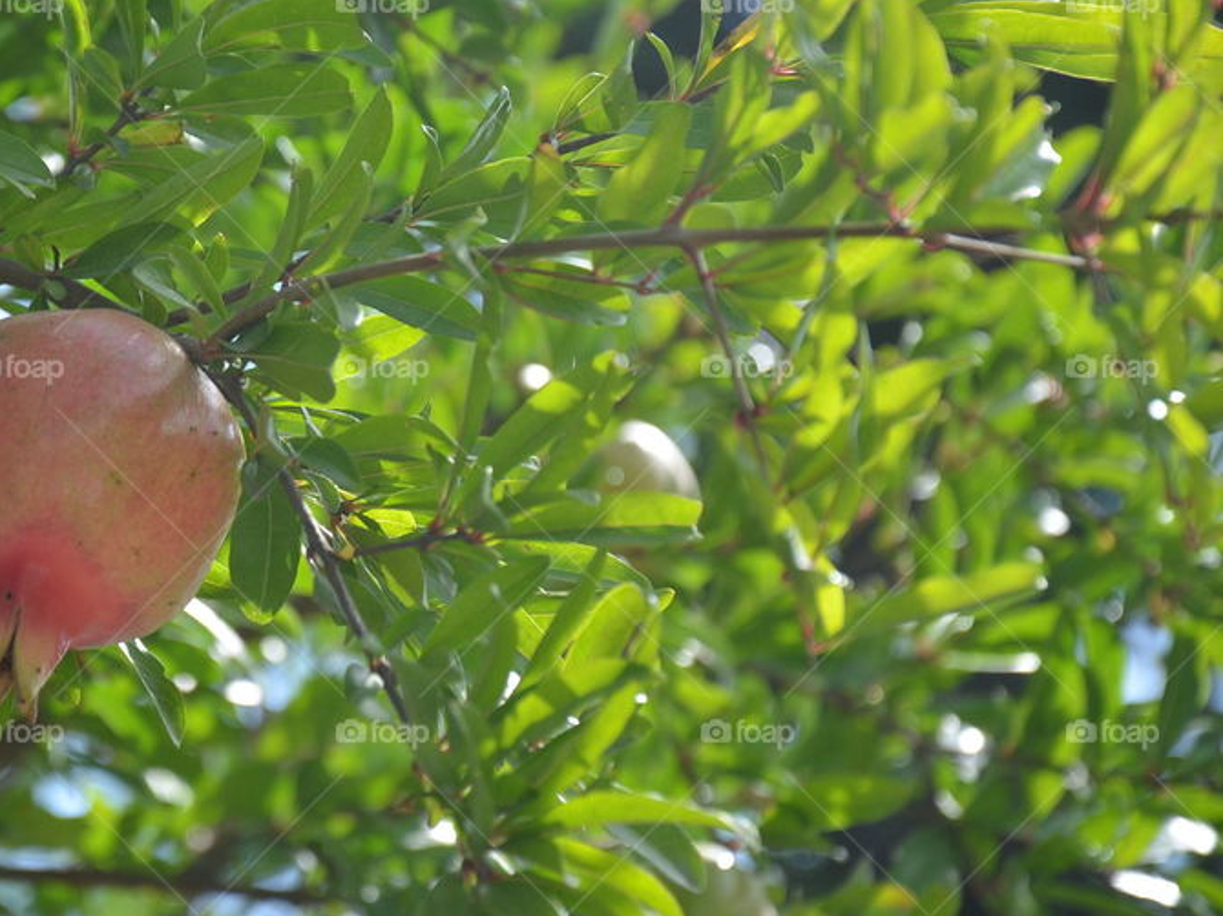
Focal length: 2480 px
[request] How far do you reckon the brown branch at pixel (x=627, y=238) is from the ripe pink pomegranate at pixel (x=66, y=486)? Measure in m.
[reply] 0.133 meters.
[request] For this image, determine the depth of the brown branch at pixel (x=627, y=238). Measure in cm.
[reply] 53.9 centimeters.
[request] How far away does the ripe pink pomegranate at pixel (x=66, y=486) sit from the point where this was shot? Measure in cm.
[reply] 53.7 centimeters.
